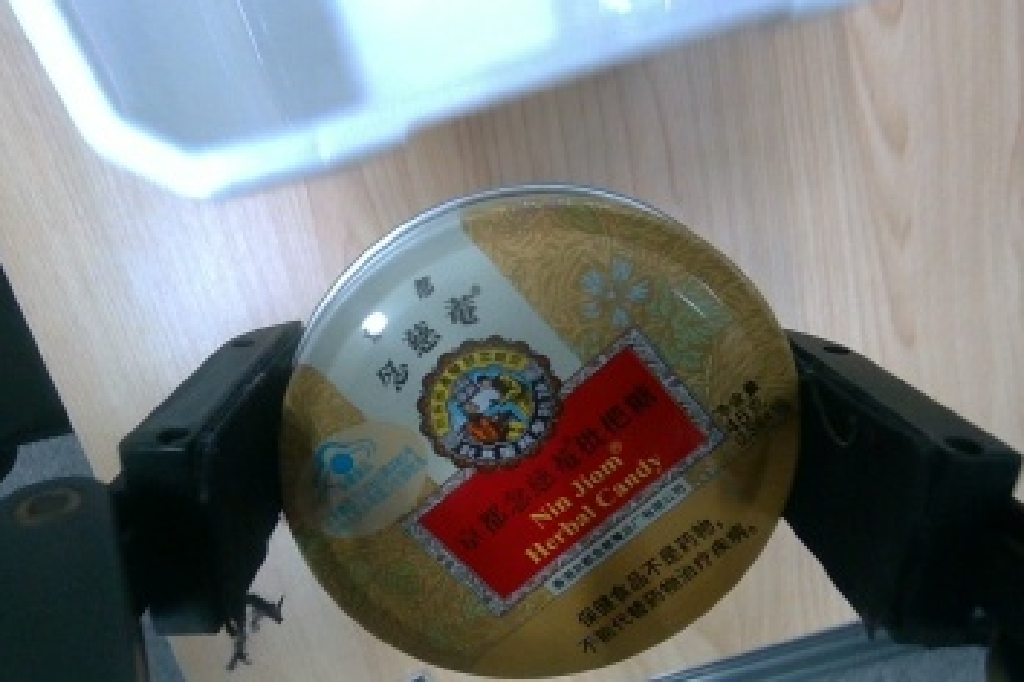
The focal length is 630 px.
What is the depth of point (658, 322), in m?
0.077
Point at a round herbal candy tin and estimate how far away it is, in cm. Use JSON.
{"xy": [542, 429], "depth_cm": 7.9}
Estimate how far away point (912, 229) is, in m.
0.263
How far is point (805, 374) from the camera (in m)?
0.084
